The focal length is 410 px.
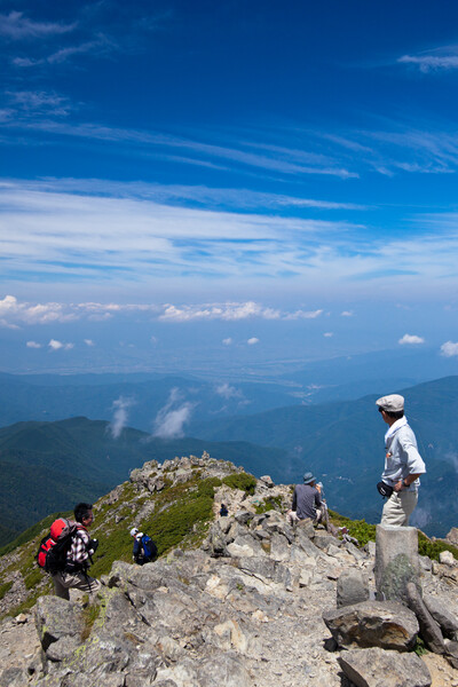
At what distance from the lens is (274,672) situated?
9.26 m

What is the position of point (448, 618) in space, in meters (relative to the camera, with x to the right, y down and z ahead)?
(4.89, 6.15, 9.12)

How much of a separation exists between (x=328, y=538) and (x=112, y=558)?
2050 cm

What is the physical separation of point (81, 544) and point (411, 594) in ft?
28.7

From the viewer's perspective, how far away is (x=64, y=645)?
9492 millimetres

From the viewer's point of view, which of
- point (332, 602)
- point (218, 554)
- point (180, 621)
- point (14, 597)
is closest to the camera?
point (180, 621)

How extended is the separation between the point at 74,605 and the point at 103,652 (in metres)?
3.04

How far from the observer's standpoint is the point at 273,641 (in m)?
10.6

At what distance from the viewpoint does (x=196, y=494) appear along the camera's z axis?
119ft

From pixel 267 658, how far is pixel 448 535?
74.2ft

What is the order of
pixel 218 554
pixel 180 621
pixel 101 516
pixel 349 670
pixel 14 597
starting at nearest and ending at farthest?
pixel 349 670 < pixel 180 621 < pixel 218 554 < pixel 14 597 < pixel 101 516

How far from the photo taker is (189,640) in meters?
10.1

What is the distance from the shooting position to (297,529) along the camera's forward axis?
61.2 feet

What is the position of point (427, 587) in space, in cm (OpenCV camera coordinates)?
(705, 867, 1451)

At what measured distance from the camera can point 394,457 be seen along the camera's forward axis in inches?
384

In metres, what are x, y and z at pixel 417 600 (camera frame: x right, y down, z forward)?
(4.20, 5.73, 9.11)

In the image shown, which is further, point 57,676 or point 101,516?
point 101,516

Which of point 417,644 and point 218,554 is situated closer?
point 417,644

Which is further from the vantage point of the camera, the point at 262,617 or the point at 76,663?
the point at 262,617

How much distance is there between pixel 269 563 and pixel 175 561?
140 inches

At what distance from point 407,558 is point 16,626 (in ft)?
51.4

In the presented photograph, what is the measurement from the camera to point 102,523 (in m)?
45.0

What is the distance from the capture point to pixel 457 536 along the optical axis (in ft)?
86.8
